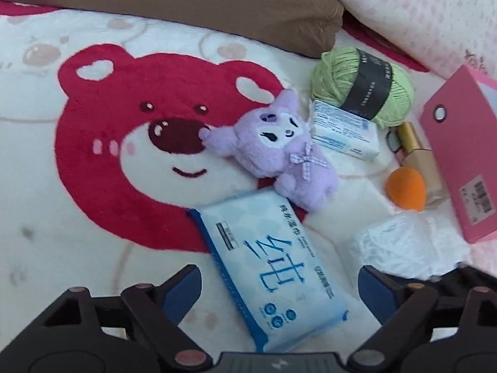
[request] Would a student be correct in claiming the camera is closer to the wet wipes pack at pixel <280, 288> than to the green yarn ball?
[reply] Yes.
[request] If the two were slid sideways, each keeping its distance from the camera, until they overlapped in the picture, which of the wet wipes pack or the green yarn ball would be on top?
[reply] The wet wipes pack.
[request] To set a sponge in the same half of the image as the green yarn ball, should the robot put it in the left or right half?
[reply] Right.
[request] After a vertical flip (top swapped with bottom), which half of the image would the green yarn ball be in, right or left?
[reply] Right.
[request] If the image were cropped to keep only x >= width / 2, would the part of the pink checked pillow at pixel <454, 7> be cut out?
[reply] No.
